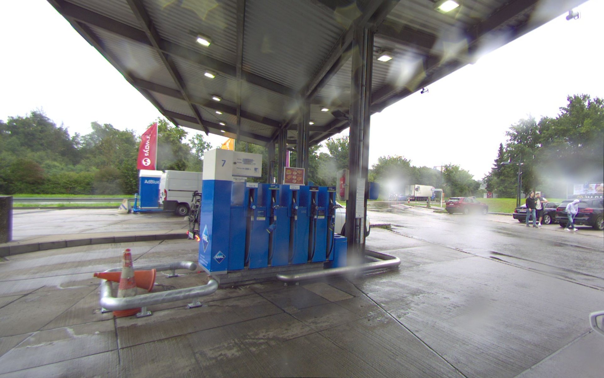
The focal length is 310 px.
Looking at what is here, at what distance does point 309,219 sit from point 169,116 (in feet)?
64.2

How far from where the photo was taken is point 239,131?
2231 cm

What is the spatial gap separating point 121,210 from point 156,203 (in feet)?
6.06

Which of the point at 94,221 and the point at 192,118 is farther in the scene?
the point at 192,118

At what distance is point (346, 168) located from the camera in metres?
6.31

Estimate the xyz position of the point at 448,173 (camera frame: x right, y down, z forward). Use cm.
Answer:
(3597, -438, 7743)

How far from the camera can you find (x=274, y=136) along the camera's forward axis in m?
21.8

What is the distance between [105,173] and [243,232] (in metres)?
39.9

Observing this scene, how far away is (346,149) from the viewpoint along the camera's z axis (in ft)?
21.2

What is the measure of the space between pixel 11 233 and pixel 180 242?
474 cm

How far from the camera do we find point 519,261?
7.09m

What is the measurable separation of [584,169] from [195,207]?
59.7m

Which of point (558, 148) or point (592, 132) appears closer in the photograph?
point (592, 132)

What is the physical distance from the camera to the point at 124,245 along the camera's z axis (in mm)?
7726

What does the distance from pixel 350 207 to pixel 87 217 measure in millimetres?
13731

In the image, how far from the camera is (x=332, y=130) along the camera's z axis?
19835 mm

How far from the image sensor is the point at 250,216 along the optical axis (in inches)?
193

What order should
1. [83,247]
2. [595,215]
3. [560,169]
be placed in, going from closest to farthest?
[83,247] → [595,215] → [560,169]

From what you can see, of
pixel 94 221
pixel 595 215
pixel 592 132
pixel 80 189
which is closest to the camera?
pixel 94 221

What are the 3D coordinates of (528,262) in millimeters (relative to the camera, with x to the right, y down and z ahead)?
(5006, 1521, 6919)

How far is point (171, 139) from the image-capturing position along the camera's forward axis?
133 ft

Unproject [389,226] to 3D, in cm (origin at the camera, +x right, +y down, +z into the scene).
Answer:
(367, 144, 1340)

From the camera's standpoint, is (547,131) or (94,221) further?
(547,131)
